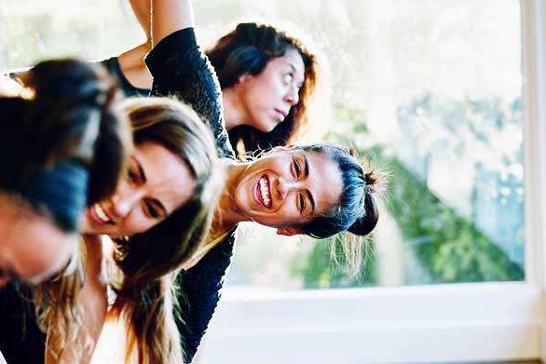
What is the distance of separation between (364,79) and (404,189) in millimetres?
496

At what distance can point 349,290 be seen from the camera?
448 cm

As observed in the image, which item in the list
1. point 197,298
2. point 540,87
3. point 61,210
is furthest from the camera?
point 540,87

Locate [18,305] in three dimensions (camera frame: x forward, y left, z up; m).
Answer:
(2.32, 0.55, -0.27)

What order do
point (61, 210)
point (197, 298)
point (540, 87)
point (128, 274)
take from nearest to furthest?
1. point (61, 210)
2. point (128, 274)
3. point (197, 298)
4. point (540, 87)

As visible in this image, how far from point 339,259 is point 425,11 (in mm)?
1096

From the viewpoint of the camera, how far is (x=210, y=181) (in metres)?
2.08

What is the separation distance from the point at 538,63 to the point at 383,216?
891mm

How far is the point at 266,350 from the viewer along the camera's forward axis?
4.33 meters

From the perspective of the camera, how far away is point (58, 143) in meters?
1.57

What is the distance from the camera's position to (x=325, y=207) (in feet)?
9.02

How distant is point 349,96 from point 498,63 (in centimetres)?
64

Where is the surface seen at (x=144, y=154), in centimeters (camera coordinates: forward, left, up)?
(201, 24, 5)

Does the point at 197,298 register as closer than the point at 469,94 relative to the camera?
Yes

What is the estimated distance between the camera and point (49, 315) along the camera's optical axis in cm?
212

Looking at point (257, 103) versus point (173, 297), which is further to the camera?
point (257, 103)

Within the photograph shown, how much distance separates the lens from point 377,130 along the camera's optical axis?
4535mm

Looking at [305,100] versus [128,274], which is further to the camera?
[305,100]

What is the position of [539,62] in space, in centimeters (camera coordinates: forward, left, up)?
(428, -106, 48)

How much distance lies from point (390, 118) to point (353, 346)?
0.97 metres

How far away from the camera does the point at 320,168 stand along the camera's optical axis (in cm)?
274

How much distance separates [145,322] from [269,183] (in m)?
0.58

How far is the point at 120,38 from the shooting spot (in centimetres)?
447
